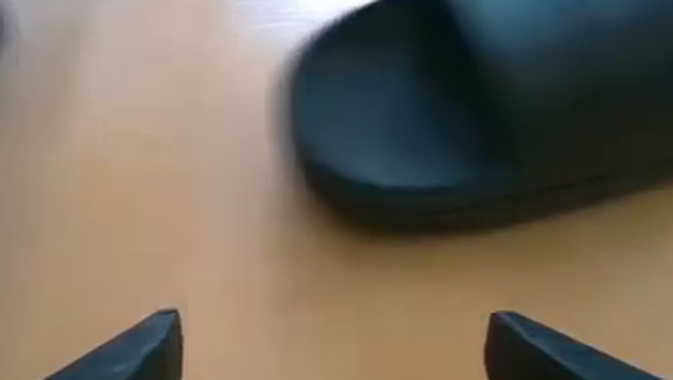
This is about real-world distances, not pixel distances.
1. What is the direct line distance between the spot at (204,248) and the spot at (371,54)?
91 mm
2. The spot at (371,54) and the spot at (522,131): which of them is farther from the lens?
The spot at (371,54)
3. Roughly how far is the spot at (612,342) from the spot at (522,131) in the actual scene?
66 mm
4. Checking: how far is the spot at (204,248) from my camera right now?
196 mm
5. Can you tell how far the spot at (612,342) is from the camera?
182 mm
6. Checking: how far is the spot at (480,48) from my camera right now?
187 mm
